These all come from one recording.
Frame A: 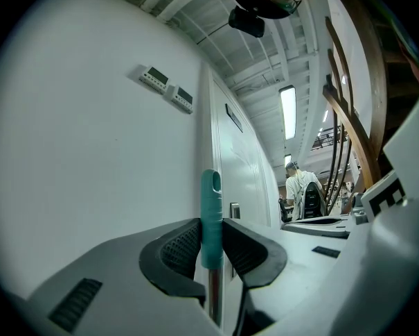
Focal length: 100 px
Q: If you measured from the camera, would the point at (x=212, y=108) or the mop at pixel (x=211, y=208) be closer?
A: mop at pixel (x=211, y=208)
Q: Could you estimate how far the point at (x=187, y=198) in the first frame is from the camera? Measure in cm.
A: 25.6
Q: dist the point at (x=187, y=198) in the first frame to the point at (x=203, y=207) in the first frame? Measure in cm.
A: 17.4
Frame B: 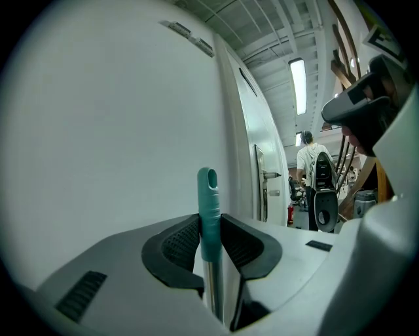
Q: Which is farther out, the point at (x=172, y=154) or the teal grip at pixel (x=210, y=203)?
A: point at (x=172, y=154)
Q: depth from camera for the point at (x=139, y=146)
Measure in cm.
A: 9.1
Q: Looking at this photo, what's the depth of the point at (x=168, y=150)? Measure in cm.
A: 11.6
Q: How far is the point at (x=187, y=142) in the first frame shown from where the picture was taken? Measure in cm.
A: 30.5
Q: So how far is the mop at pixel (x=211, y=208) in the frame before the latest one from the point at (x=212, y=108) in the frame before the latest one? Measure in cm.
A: 47.1
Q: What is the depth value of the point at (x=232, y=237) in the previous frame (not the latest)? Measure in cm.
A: 8.0
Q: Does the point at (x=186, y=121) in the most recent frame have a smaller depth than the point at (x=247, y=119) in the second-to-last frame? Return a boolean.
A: true
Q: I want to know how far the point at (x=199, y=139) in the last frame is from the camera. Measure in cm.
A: 15.8
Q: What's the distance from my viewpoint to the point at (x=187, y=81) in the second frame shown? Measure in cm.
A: 15.5
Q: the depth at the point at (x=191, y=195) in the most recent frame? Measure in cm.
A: 13.3
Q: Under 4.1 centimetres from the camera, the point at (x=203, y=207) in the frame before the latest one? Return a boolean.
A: false
